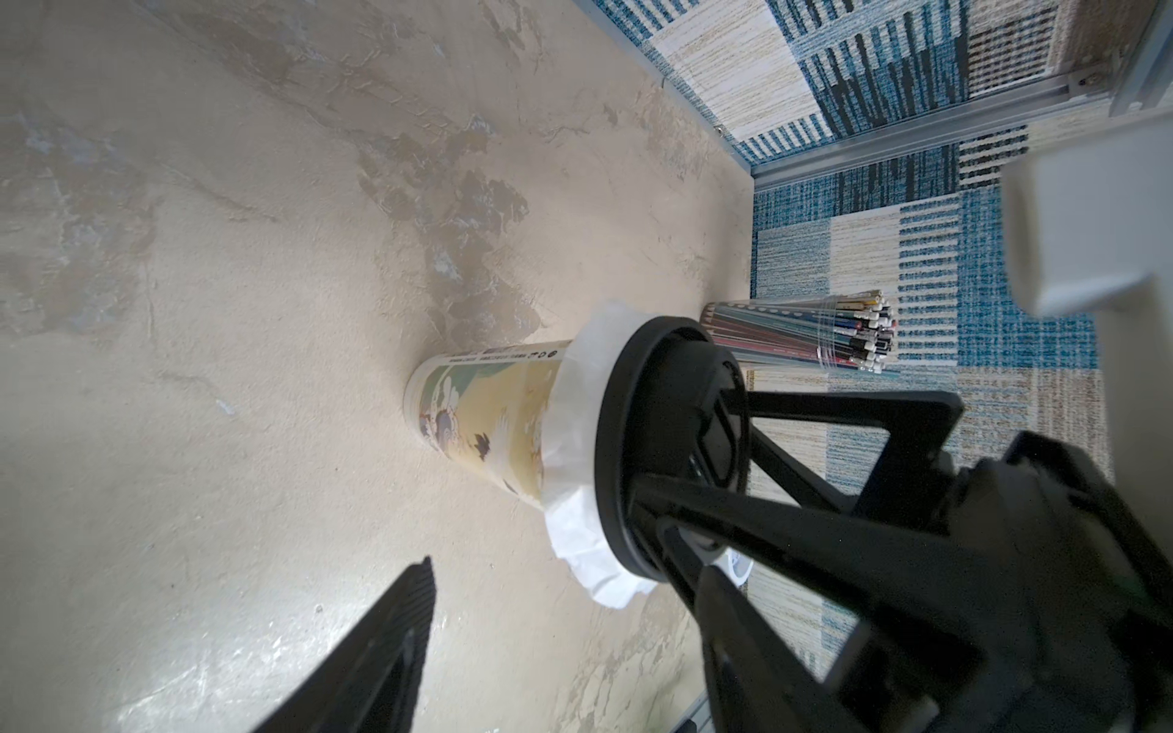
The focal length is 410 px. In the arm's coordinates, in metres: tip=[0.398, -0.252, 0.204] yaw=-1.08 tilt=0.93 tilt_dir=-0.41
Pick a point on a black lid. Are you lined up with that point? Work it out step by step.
Black lid: at (660, 406)
Spot straight below the gripper: (320, 471)
Gap right in the picture ~ 0.052 m
Gap up in the picture ~ 0.037 m
Picture right, in the arm's axes = (cos(yaw), sin(yaw)) = (cos(-1.08), sin(-1.08)) = (0.471, -0.882)
Picture up, in the arm's axes = (-sin(yaw), cos(yaw)) = (0.882, 0.471)
Move = gap right * picture right + gap up * picture up = 0.052 * (0.471, -0.882) + 0.037 * (0.882, 0.471) = (0.057, -0.028) m
New position = tip + move = (0.398, -0.252) + (0.057, -0.028) = (0.455, -0.280) m
Distance to move = sqrt(0.057**2 + (-0.028)**2) = 0.064 m
Lined up (within 0.02 m)? 0.064 >= 0.02, so no
